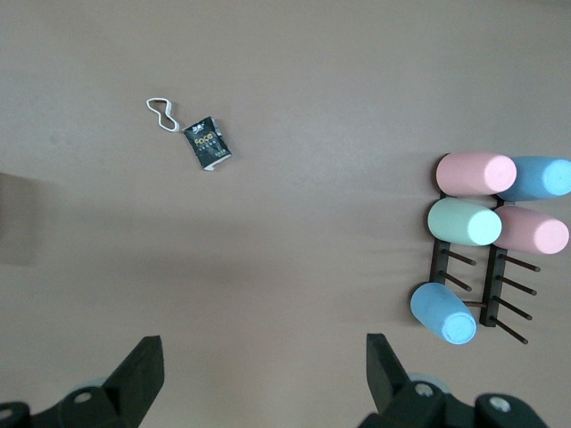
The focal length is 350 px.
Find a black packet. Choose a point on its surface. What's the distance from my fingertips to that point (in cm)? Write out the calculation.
Where the fingertips would meet: pixel (264, 341), depth ≈ 16.4 cm
Black packet: pixel (202, 135), depth ≈ 57.3 cm
Forward = object depth − fingertip depth = 57.3 − 16.4 = 40.9 cm
Right of the fingertips ≈ -13.0 cm
Down from the fingertips ≈ -19.2 cm
Distance = √(forward² + right² + down²) = √(40.9² + (-13.0)² + (-19.2)²) = 47.0 cm
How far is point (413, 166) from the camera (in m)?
0.610
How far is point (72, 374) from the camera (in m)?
0.641
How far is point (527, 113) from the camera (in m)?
0.602
